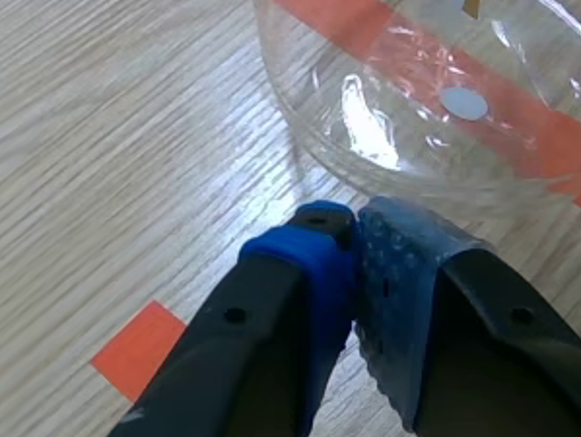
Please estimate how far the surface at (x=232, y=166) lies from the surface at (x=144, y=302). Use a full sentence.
From the surface at (x=232, y=166) to the surface at (x=144, y=302) it is 4.1 cm.

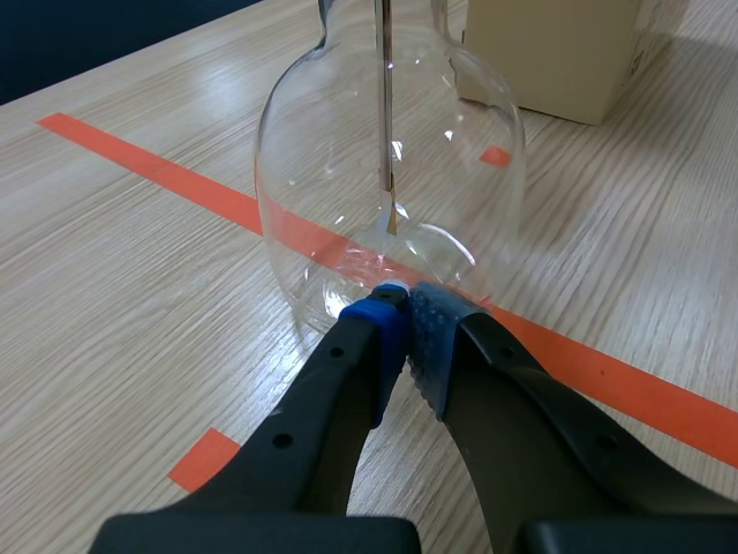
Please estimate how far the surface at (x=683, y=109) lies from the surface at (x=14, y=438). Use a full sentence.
From the surface at (x=683, y=109) to the surface at (x=14, y=438) it is 38.2 cm.

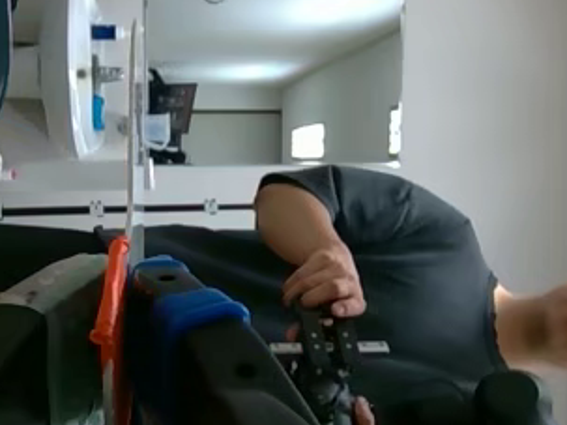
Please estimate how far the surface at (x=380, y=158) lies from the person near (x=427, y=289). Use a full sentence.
From the surface at (x=380, y=158) to the person near (x=427, y=289) it is 186.4 cm.

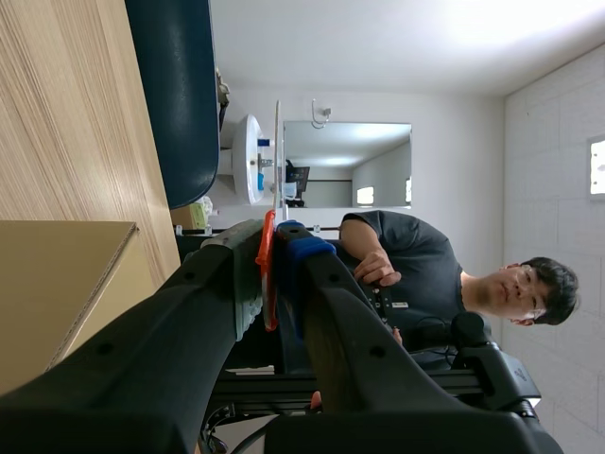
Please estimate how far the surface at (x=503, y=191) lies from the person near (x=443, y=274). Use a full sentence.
From the surface at (x=503, y=191) to the person near (x=443, y=274) it is 200.1 cm.

